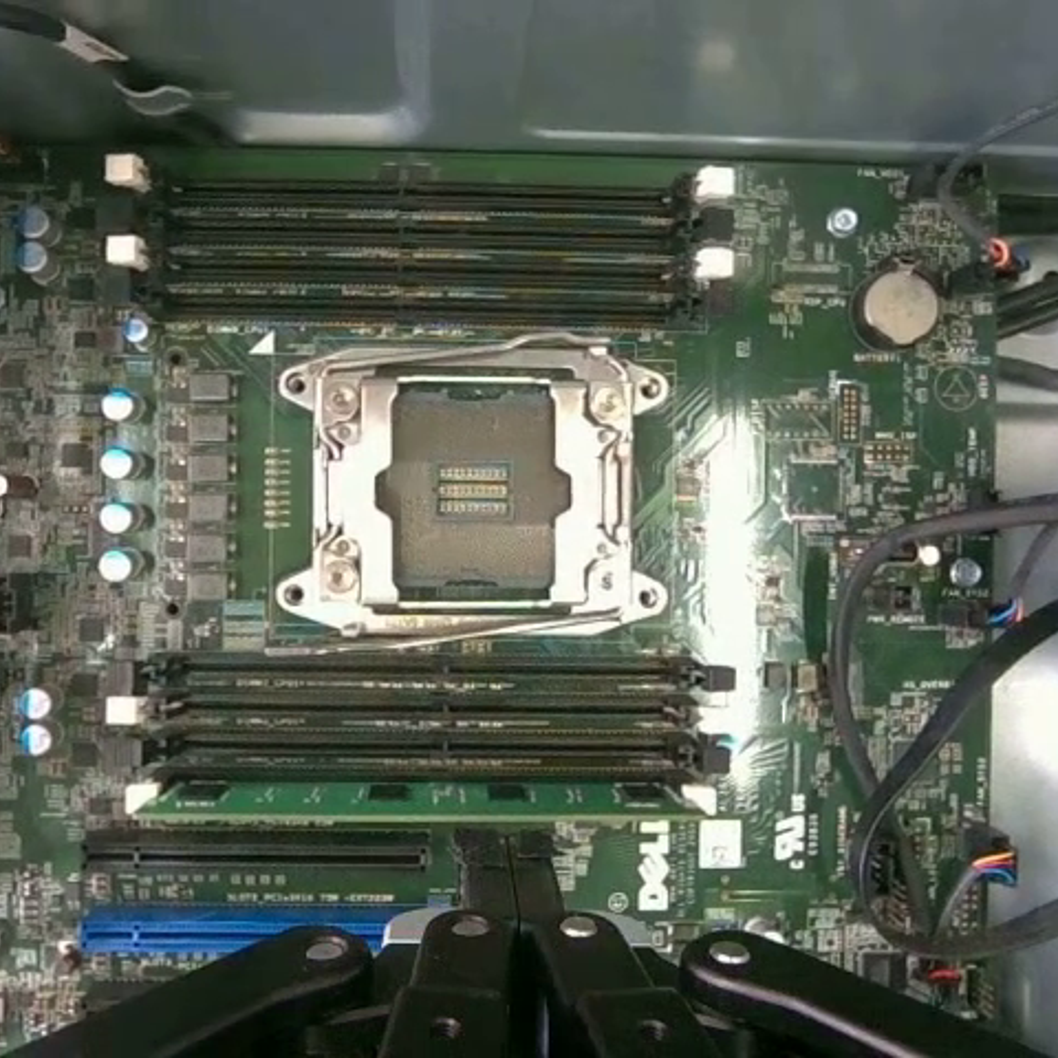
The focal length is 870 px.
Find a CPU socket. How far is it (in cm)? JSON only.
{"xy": [472, 463], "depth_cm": 23.1}
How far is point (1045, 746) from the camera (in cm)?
24.2
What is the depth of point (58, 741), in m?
0.228
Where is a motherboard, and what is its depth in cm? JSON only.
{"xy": [400, 501], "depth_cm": 23.0}
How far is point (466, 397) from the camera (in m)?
0.232
